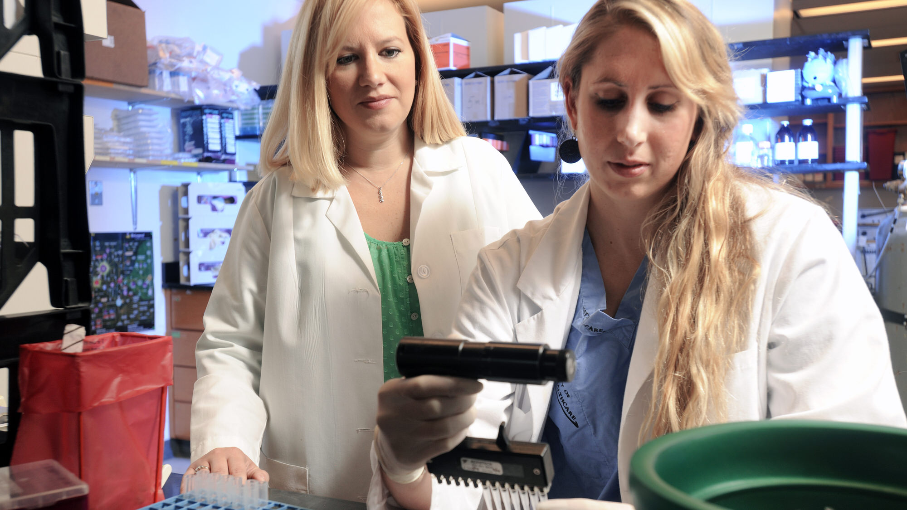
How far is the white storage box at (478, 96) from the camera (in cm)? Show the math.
Edges: (476, 71), (476, 121)
Physical size ≈ 34.8 cm
Apparent size = 121 - 71 = 50 px
Focal length ≈ 680 px
Depth = focal length * physical size / apparent size = 680 * 34.8 / 50 = 473.3 cm
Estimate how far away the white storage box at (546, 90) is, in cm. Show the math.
Edges: (550, 65), (550, 116)
Physical size ≈ 33.2 cm
Apparent size = 116 - 65 = 51 px
Depth = focal length * physical size / apparent size = 680 * 33.2 / 51 = 442.7 cm
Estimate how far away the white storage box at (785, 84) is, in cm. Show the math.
Edges: (766, 86), (800, 86)
Physical size ≈ 19.5 cm
Apparent size = 800 - 766 = 34 px
Depth = focal length * physical size / apparent size = 680 * 19.5 / 34 = 390.0 cm
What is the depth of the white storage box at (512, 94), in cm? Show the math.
Edges: (512, 68), (512, 118)
Physical size ≈ 34.3 cm
Apparent size = 118 - 68 = 50 px
Depth = focal length * physical size / apparent size = 680 * 34.3 / 50 = 466.5 cm
